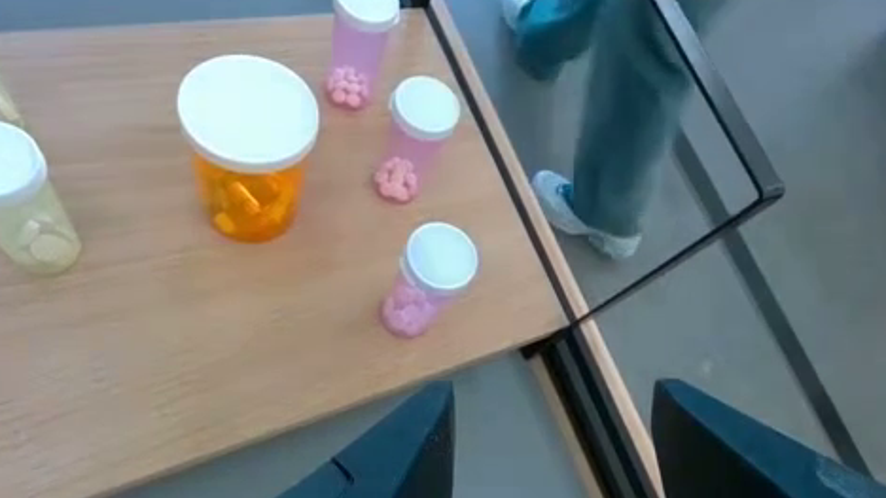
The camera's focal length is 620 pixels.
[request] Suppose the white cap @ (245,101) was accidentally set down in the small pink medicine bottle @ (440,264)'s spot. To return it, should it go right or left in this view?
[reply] left
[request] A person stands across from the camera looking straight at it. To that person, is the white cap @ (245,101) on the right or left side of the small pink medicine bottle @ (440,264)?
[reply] right
